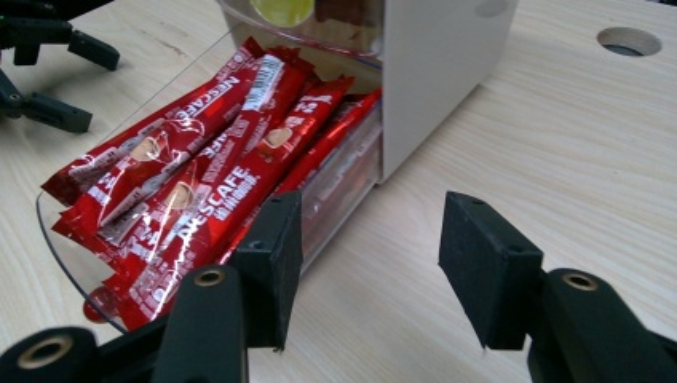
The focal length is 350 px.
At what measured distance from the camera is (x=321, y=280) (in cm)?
20.2

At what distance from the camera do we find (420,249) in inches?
8.20

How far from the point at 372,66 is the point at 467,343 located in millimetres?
146

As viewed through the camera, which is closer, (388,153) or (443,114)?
(388,153)

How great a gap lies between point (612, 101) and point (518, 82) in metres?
0.069

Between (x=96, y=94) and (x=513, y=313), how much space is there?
39.3 centimetres

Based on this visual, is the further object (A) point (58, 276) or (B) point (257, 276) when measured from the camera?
(A) point (58, 276)

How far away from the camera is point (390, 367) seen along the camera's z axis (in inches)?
6.77

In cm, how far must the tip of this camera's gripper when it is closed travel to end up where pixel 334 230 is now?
8.7

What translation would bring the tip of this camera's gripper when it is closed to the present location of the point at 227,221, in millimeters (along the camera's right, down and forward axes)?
(-54, 4, 31)

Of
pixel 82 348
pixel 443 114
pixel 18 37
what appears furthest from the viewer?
pixel 18 37

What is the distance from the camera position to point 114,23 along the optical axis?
1.371 ft

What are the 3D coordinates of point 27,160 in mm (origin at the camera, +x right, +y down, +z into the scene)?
(-256, -27, 285)

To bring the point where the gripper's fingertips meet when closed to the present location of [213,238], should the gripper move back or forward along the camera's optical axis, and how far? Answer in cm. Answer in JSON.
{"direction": "forward", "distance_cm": 2.8}

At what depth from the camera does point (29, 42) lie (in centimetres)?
30.3

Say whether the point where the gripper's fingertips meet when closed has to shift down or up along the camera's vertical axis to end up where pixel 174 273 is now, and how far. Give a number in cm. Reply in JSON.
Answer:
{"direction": "down", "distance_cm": 2.4}

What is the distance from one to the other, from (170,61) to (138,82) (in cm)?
3.9

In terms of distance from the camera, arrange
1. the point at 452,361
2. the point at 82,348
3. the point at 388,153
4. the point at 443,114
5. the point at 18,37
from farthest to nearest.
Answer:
the point at 18,37
the point at 443,114
the point at 388,153
the point at 452,361
the point at 82,348

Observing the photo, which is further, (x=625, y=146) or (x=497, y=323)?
(x=625, y=146)

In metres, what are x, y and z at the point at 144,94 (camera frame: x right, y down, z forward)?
(-0.182, -0.093, 0.326)

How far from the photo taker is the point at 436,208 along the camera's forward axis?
22.4 cm

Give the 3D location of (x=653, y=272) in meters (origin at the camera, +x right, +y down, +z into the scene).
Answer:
(0.174, 0.044, 0.189)

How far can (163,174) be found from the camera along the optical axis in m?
0.179

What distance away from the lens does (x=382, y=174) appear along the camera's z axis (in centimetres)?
21.0

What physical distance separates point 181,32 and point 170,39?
15mm

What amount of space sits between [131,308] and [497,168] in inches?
9.00

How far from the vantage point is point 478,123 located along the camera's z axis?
0.871 ft
